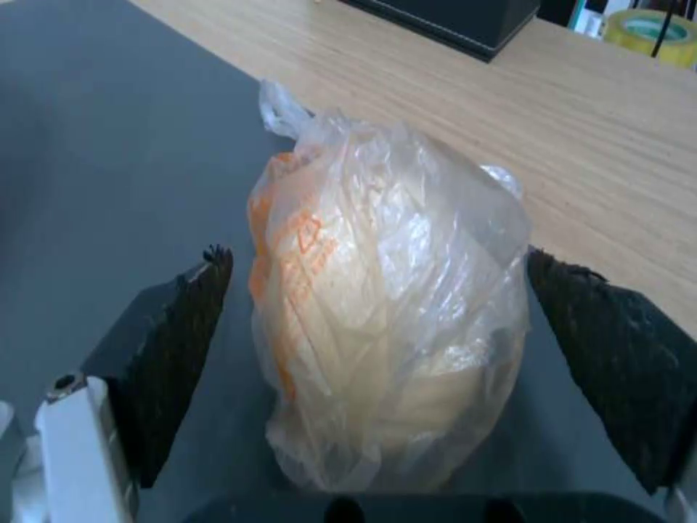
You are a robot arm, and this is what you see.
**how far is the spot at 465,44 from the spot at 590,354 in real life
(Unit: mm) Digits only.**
232

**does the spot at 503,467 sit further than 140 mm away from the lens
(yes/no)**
no

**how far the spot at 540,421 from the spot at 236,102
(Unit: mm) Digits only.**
199

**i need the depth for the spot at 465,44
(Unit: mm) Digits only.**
275

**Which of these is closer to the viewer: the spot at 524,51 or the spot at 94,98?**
spot at 94,98

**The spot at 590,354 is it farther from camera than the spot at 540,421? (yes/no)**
no

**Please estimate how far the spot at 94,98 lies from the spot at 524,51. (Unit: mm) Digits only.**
299

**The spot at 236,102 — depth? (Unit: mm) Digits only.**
214

